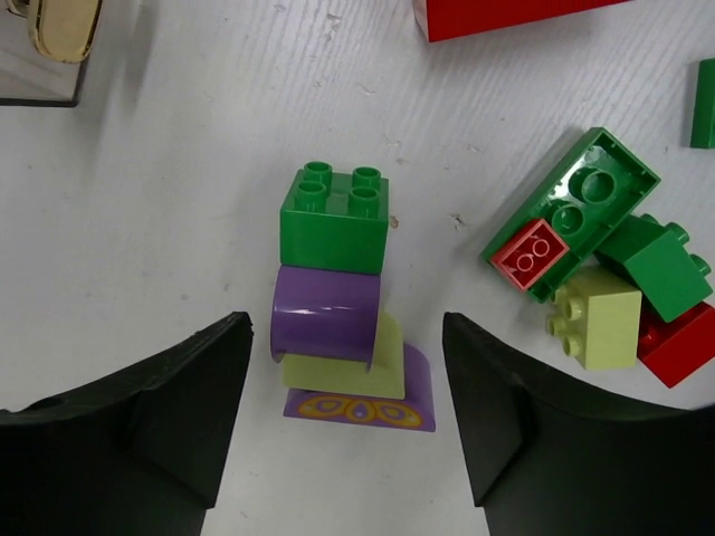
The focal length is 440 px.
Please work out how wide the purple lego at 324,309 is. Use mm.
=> 31 mm
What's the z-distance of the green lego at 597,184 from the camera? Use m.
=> 0.166 m
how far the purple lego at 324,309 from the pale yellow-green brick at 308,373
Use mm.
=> 38 mm
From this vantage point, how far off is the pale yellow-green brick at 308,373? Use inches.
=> 6.2 in
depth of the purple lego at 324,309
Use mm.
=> 130 mm
